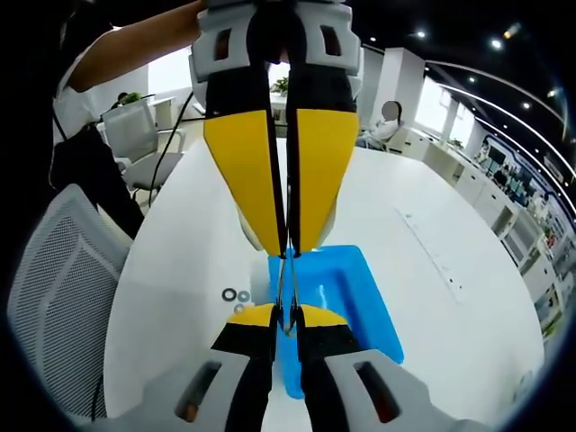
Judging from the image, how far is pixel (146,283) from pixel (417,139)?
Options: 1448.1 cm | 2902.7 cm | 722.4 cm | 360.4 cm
360.4 cm
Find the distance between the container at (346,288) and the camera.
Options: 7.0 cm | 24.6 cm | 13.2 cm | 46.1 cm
24.6 cm
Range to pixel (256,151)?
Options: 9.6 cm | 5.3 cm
5.3 cm
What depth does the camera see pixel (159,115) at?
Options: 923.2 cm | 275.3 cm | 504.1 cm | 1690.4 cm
275.3 cm
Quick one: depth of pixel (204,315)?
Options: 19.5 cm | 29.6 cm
19.5 cm
